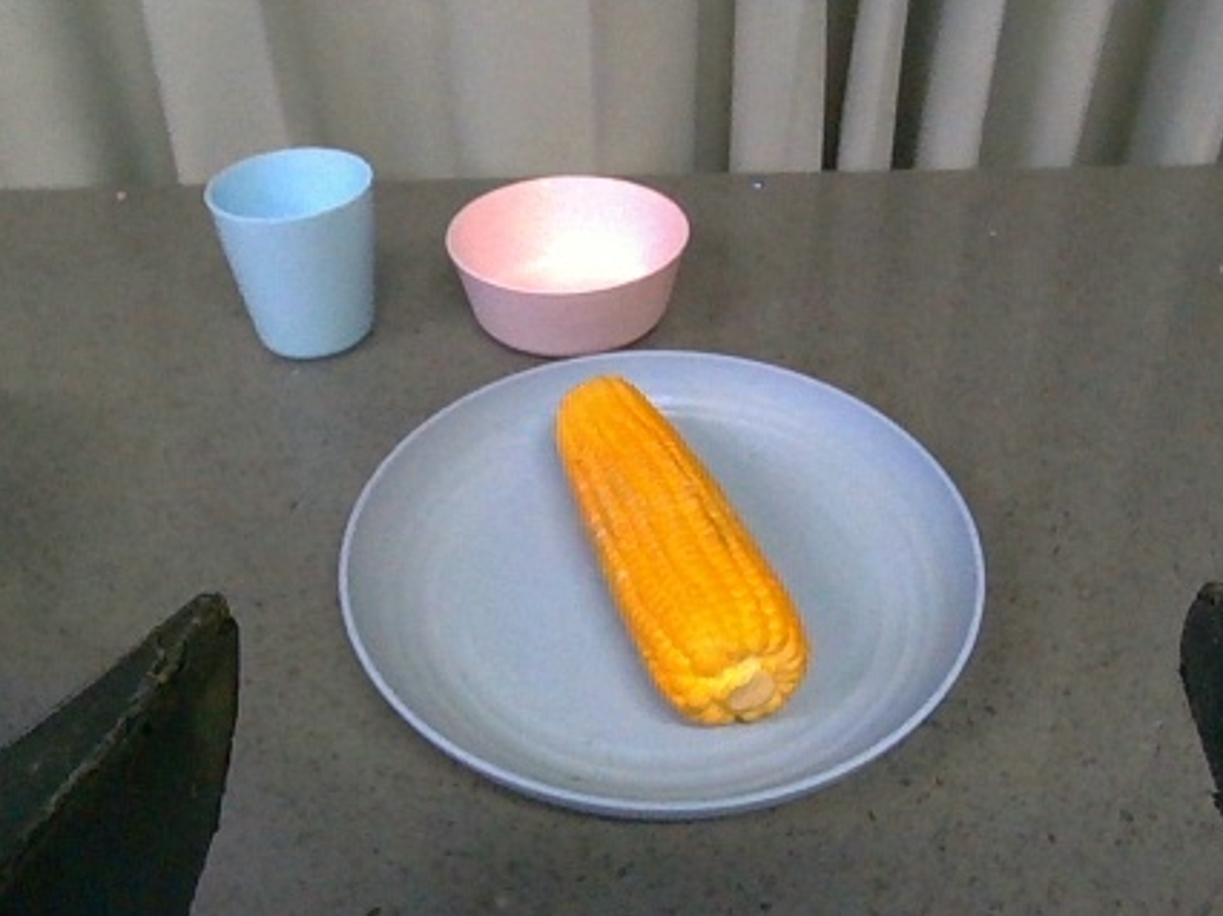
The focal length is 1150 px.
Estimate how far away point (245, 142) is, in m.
0.703
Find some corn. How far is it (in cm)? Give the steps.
Pixel: (678, 549)
Edge pixels: (607, 584), (738, 518)
Span in the image = sqrt((738 - 607)^2 + (584 - 518)^2) = 147 px
Physical span: about 4.9 cm
Distance from the camera = focal length * physical span / span in the image = 1150 * 4.9 / 147 = 38.3 cm
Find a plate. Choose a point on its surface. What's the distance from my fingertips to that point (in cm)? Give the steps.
Where the fingertips would meet: pixel (702, 621), depth: about 10.0 cm
Plate: pixel (495, 653), depth: about 38.8 cm
Ahead = object depth - fingertip depth = 38.8 - 10.0 = 28.8 cm
Right of the fingertips: about -4.8 cm
Down from the fingertips: about 7.6 cm
Straight-line distance = sqrt(ahead^2 + right^2 + down^2) = sqrt(28.8^2 + (-4.8)^2 + 7.6^2) = 30.2 cm
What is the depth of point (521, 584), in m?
0.414
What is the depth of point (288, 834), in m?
0.339
